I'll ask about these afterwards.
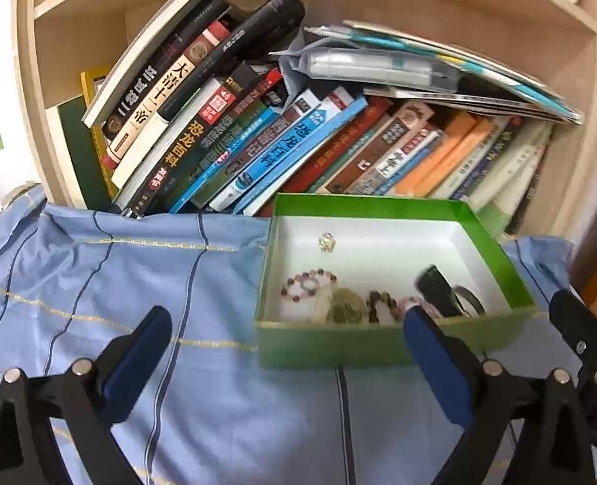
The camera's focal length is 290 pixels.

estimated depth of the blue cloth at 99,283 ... 31.9 cm
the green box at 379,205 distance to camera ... 37.0 cm
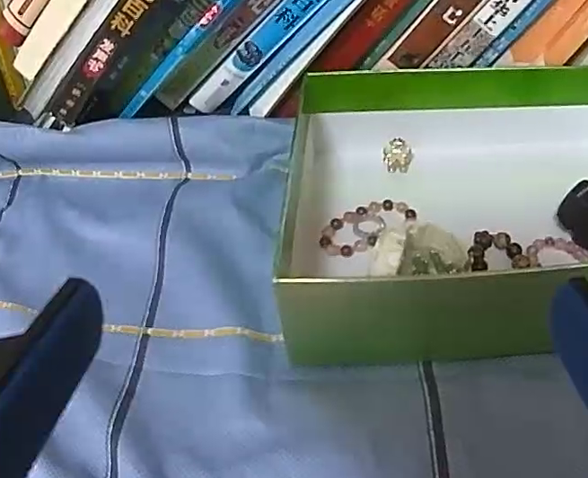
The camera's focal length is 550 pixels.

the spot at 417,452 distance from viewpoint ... 25.9 cm
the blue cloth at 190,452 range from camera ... 26.9 cm
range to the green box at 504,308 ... 25.7 cm
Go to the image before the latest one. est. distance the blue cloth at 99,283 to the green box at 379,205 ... 39.6 cm
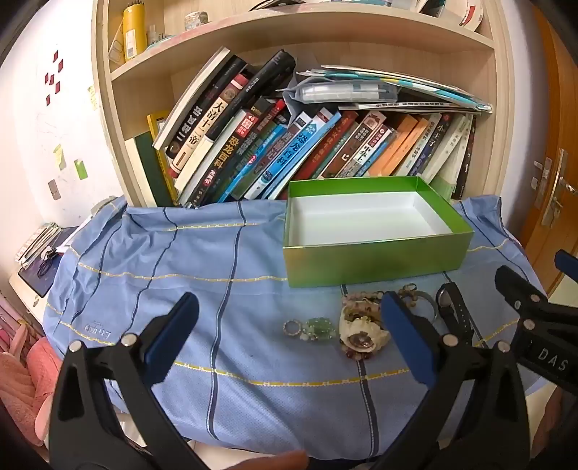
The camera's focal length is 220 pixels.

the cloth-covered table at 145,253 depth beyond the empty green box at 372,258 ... 13.4 cm
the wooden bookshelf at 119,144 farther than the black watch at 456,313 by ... 15.8 cm
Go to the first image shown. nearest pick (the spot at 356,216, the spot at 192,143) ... the spot at 192,143
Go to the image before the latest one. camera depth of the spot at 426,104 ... 40.3 cm
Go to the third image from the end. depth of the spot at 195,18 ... 24.5 cm
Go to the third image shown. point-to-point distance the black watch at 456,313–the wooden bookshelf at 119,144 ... 64.2 cm
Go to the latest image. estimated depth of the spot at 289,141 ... 40.0 cm
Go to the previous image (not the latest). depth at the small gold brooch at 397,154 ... 41.1 cm
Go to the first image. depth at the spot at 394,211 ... 37.4 cm
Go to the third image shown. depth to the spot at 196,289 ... 31.1 cm
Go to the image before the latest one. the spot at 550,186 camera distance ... 38.4 cm
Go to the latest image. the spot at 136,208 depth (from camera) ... 41.5 cm
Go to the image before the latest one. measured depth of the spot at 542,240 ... 34.2 cm
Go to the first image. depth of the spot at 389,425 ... 20.5 cm
